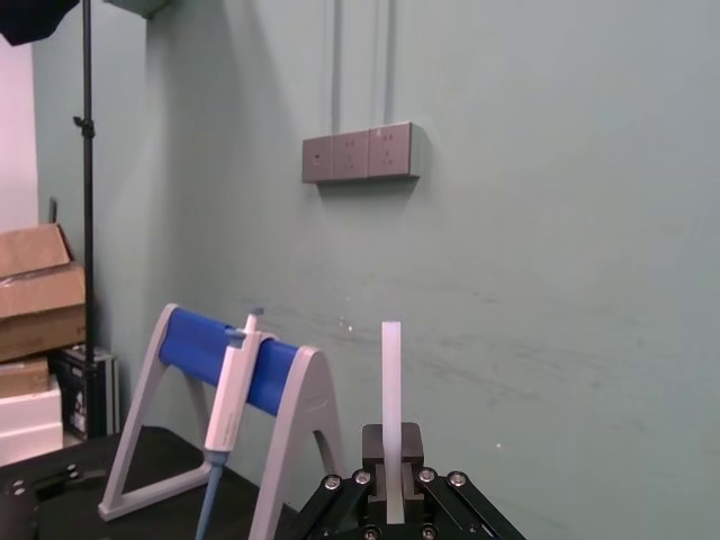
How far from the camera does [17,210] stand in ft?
6.932

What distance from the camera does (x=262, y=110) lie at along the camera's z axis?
100.7cm

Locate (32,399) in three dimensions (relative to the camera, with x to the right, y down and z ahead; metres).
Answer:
(-1.081, 0.400, 1.427)

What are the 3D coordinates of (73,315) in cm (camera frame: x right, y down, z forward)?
(-105.9, 14.0, 160.0)

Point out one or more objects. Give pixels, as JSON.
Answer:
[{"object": "stirring rod", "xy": [389, 383]}]

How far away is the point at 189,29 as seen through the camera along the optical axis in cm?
118.5

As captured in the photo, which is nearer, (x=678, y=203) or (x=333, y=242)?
(x=678, y=203)

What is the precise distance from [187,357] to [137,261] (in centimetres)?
106.0

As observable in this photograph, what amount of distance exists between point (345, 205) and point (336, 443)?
51.9 centimetres

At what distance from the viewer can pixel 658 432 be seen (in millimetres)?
555

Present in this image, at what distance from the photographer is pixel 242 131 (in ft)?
3.479

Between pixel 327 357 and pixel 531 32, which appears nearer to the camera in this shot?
pixel 531 32

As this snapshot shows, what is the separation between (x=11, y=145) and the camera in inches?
80.95

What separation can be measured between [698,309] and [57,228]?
1857mm

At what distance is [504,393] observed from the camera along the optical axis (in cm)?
68.1

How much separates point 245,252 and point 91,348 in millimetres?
438

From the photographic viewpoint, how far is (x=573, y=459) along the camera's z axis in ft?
2.041

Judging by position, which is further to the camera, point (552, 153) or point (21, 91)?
point (21, 91)
